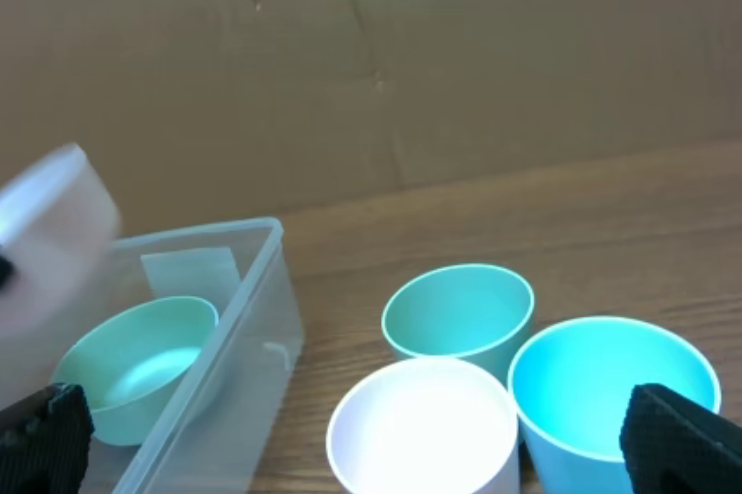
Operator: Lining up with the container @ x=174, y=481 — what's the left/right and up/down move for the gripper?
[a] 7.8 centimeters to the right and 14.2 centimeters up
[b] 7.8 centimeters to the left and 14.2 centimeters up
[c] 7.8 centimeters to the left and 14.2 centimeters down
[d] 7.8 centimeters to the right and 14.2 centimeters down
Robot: [c]
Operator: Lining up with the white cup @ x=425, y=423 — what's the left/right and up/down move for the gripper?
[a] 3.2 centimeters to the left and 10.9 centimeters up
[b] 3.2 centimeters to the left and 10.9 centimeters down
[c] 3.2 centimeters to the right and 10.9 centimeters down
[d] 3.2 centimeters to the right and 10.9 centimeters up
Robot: [c]
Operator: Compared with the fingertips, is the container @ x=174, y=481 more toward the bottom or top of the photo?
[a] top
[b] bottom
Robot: [b]
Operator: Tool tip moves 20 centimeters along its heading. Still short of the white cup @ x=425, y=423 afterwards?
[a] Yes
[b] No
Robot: [b]
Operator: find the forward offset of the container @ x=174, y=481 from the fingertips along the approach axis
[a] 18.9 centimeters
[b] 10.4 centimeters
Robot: [b]
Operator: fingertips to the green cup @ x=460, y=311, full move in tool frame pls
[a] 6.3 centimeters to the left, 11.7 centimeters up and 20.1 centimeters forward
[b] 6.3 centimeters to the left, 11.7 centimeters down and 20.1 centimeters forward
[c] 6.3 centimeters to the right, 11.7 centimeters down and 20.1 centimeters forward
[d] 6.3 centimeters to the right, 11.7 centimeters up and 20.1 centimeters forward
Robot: [c]
